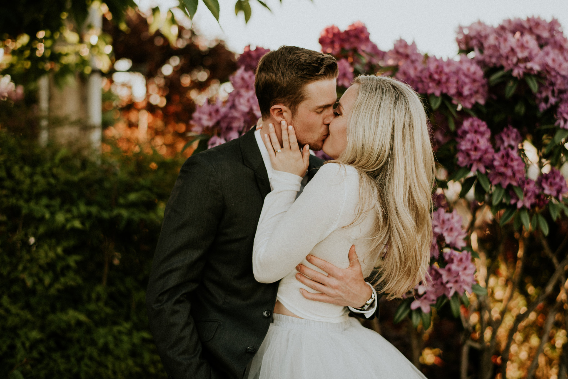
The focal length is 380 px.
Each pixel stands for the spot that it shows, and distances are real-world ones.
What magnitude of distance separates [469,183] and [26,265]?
295cm

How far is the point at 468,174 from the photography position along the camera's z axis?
2.48 meters

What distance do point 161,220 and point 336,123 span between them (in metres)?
1.78

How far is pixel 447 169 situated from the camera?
2619 millimetres

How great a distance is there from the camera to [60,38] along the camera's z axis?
3.59 m

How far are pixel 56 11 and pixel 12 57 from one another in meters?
1.71

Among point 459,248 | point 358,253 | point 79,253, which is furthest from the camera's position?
point 79,253

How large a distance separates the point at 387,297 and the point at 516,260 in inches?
113

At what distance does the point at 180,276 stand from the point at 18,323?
5.57 feet

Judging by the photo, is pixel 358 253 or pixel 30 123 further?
pixel 30 123

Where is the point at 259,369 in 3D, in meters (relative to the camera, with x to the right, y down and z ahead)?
(-0.11, 0.80, 1.67)

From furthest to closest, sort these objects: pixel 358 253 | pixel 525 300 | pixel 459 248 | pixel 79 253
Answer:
pixel 525 300, pixel 79 253, pixel 459 248, pixel 358 253

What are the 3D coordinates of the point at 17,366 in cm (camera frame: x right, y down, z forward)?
(-164, 108, 230)

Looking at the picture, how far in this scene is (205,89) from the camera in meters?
12.5

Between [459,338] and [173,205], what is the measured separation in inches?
151

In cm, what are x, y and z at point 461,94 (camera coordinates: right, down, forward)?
(112, -60, 236)

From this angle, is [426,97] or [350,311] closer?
[350,311]

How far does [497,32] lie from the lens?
2596mm

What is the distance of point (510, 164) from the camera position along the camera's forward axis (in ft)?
7.36

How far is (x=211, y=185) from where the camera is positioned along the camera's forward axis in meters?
1.56

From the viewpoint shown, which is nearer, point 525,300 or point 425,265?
point 425,265

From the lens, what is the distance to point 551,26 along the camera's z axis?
256 centimetres

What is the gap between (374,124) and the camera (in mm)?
1617
